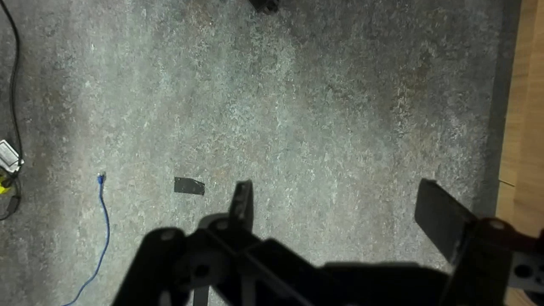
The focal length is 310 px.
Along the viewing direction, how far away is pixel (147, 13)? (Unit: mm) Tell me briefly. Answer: It's roughly 907 mm from the lens.
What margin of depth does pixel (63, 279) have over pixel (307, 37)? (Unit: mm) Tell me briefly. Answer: 236 mm farther.
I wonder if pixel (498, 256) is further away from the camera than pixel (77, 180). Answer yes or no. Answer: No.
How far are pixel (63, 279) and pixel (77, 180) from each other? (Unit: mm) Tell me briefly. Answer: approx 364 mm
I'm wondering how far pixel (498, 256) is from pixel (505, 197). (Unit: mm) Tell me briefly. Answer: They're about 761 mm apart.
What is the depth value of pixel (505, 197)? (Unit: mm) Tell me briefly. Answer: The depth is 698 mm.
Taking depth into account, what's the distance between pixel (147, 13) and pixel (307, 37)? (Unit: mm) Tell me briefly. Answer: I'd say 471 mm.
